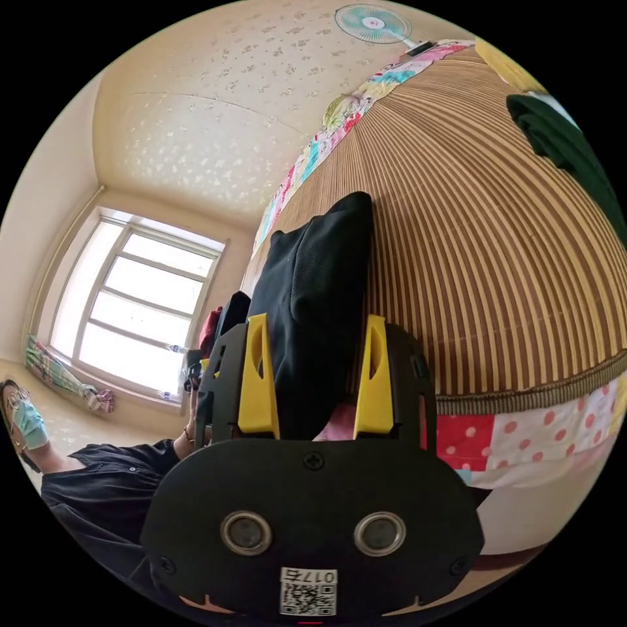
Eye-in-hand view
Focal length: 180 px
### What's the camera's distance to point (255, 429)?
Around 59mm

### How far does point (249, 373) sit from point (377, 461)?
Around 62mm

### When you look at this picture and think about how far things are from the camera, which would you say is nearer, point (377, 461) or point (249, 373)?
Point (377, 461)

### i need the depth for point (379, 473)
Around 40mm

### Say the depth of point (226, 463).
Around 41mm

### Point (369, 417) is less than 100mm from camera, true?
Yes

### Find the depth of point (234, 445).
Around 46mm

### need distance point (255, 429) to point (379, 473)
Around 45mm

